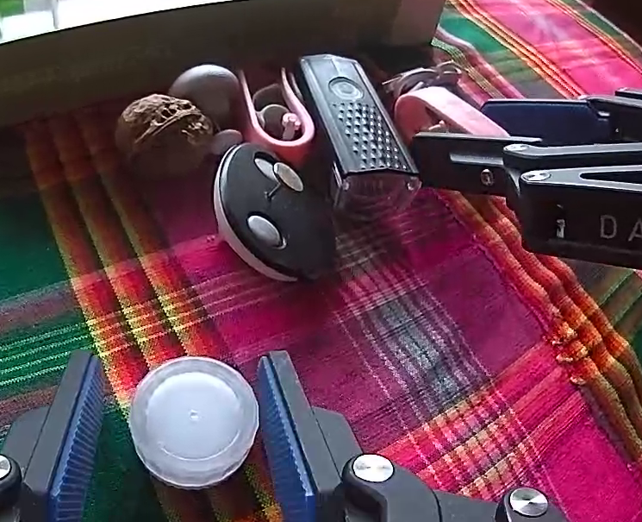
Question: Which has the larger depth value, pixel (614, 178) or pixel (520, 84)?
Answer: I'd go with pixel (520, 84).

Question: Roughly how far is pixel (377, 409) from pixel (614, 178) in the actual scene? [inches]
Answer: Roughly 3.3 inches.

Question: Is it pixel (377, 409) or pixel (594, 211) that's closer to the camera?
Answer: I'd say pixel (594, 211).

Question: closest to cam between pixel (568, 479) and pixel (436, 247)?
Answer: It's pixel (568, 479).

